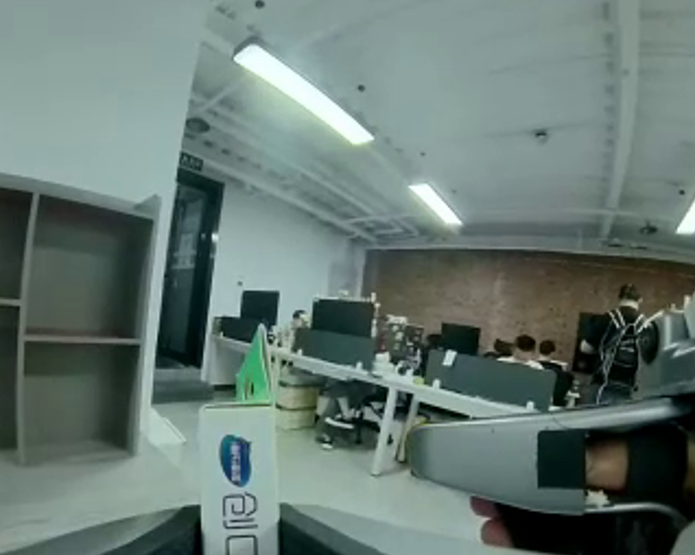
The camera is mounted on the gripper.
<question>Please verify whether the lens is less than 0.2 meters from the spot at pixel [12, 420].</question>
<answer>no</answer>
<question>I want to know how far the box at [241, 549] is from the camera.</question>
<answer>0.08 meters</answer>
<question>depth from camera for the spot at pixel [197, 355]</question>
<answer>3.45 meters</answer>
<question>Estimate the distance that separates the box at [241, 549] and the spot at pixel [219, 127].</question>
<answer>3.11 meters</answer>
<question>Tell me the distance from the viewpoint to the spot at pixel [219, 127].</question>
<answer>2.67 meters</answer>
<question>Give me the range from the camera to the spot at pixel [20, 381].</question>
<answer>0.37 meters</answer>
